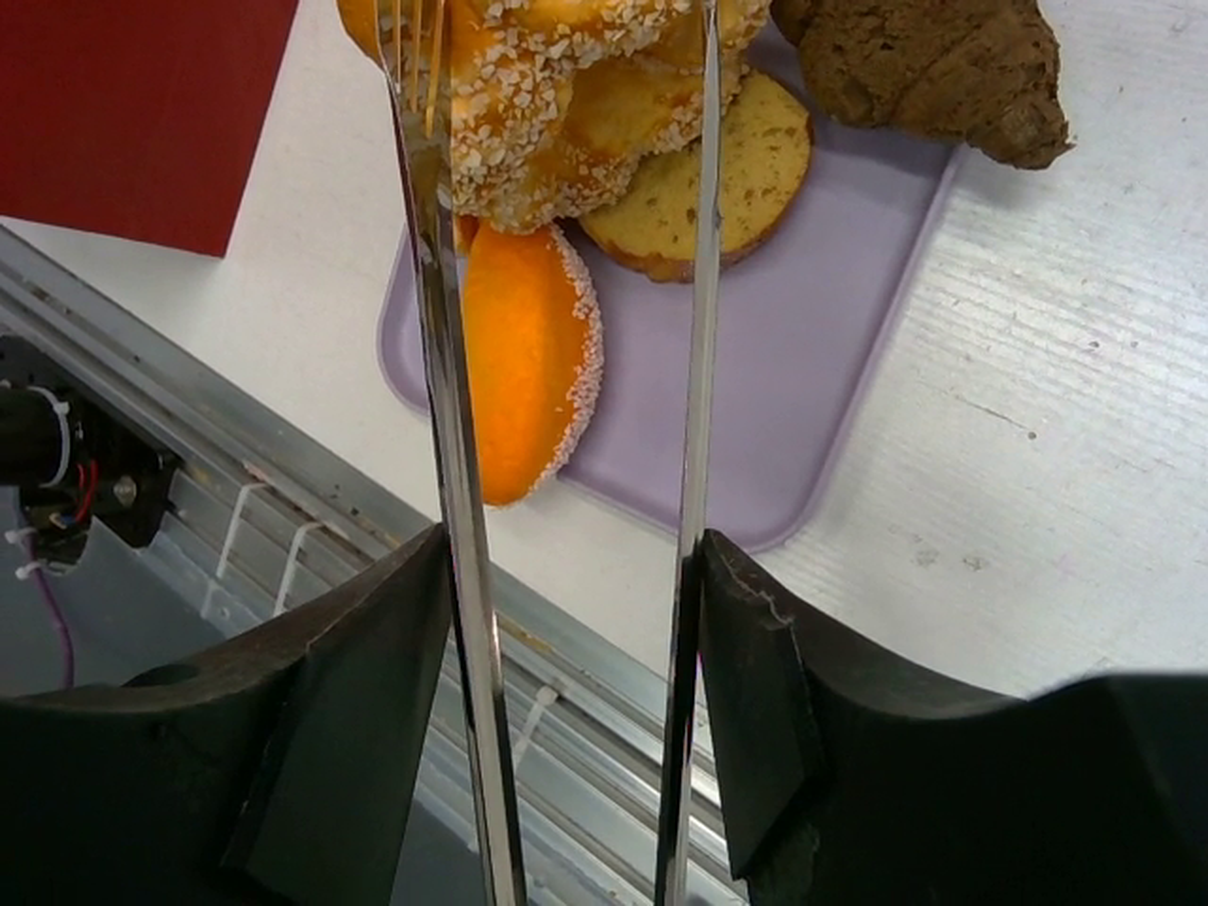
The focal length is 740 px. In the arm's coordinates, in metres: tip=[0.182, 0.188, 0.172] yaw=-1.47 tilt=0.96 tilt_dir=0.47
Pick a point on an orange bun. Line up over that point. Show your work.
Orange bun: at (535, 335)
Where the gripper would land: (769, 500)
Offset right in the image: about -0.075 m
Offset up in the image: about 0.062 m
Image right, in the arm's axes = (cos(yaw), sin(yaw)) = (cos(-1.47), sin(-1.47)) = (0.101, -0.995)
Image up, in the arm's axes = (-sin(yaw), cos(yaw)) = (0.995, 0.101)
Move = offset right * image right + offset up * image up = -0.075 * (0.101, -0.995) + 0.062 * (0.995, 0.101) = (0.054, 0.081) m
Target = tip + move = (0.182, 0.188) + (0.054, 0.081) = (0.236, 0.269) m
Distance to move = sqrt(0.054^2 + 0.081^2) = 0.097 m
Already lined up (within 0.02 m)? 0.097 >= 0.02, so no
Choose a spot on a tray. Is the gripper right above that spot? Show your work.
Tray: at (806, 310)
Where the gripper would land: (769, 500)
Offset right in the image: about 0.013 m
Offset up in the image: about 0.073 m
Image right, in the arm's axes = (cos(yaw), sin(yaw)) = (cos(-1.47), sin(-1.47)) = (0.101, -0.995)
Image up, in the arm's axes = (-sin(yaw), cos(yaw)) = (0.995, 0.101)
Move = offset right * image right + offset up * image up = 0.013 * (0.101, -0.995) + 0.073 * (0.995, 0.101) = (0.074, -0.006) m
Target = tip + move = (0.182, 0.188) + (0.074, -0.006) = (0.256, 0.182) m
Distance to move = sqrt(0.074^2 + (-0.006)^2) = 0.074 m
Lined up (within 0.02 m)? 0.074 >= 0.02, so no
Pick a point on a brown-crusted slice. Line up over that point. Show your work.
Brown-crusted slice: at (644, 231)
Where the gripper would land: (769, 500)
Offset right in the image: about -0.042 m
Offset up in the image: about 0.103 m
Image right, in the arm's axes = (cos(yaw), sin(yaw)) = (cos(-1.47), sin(-1.47)) = (0.101, -0.995)
Image up, in the arm's axes = (-sin(yaw), cos(yaw)) = (0.995, 0.101)
Move = offset right * image right + offset up * image up = -0.042 * (0.101, -0.995) + 0.103 * (0.995, 0.101) = (0.098, 0.052) m
Target = tip + move = (0.182, 0.188) + (0.098, 0.052) = (0.280, 0.240) m
Distance to move = sqrt(0.098^2 + 0.052^2) = 0.111 m
Already lined up (within 0.02 m)? 0.111 >= 0.02, so no
